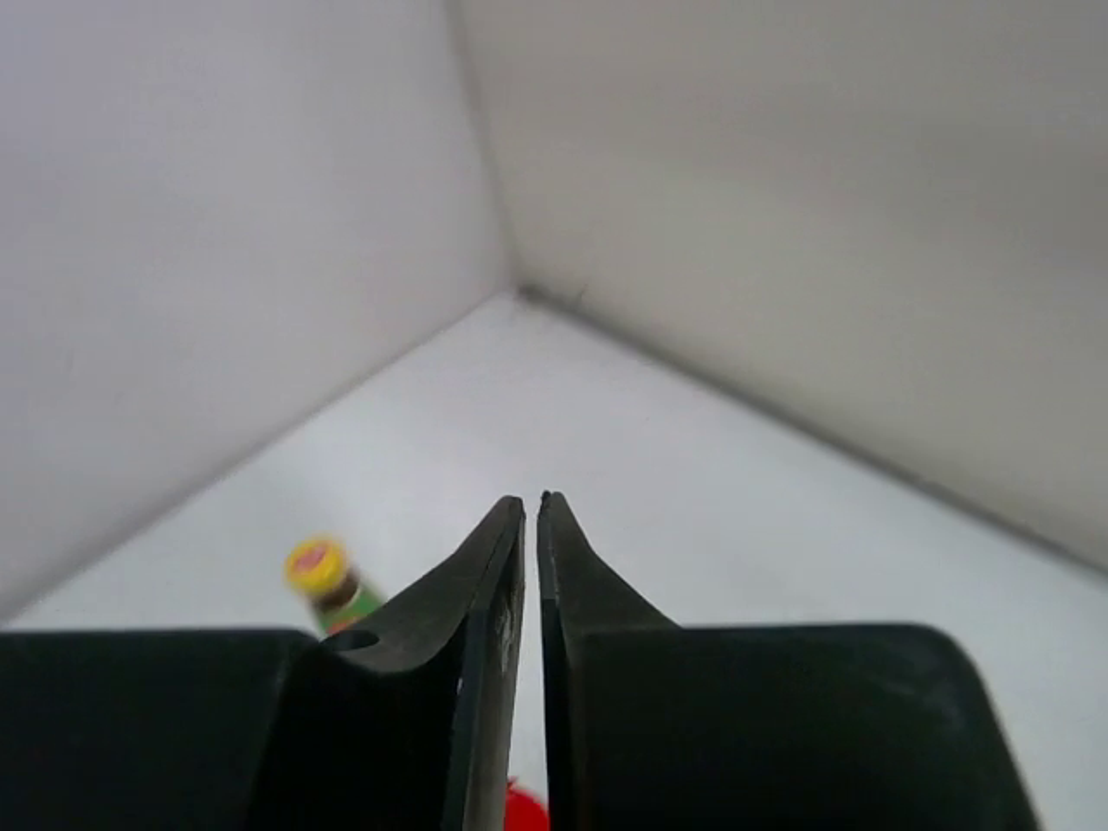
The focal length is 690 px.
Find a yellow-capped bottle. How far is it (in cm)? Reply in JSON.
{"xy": [321, 572], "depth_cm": 37.0}
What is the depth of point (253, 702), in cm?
3.2
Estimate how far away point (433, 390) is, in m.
0.76
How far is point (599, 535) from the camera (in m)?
0.59
